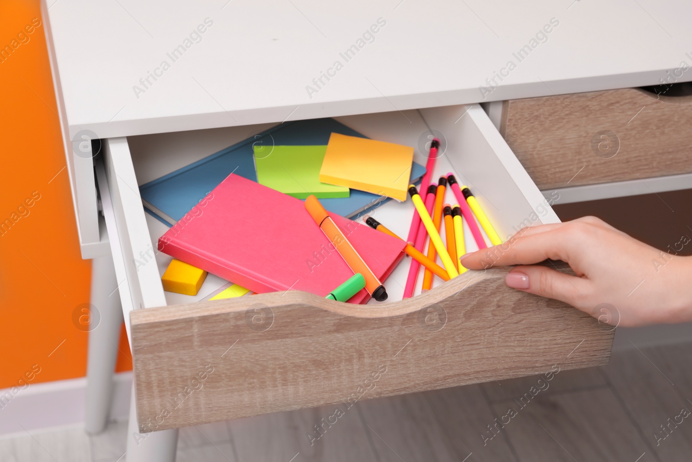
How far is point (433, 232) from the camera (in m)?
1.649
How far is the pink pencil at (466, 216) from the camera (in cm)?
168.7
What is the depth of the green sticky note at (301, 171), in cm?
173.0
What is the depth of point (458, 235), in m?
1.659
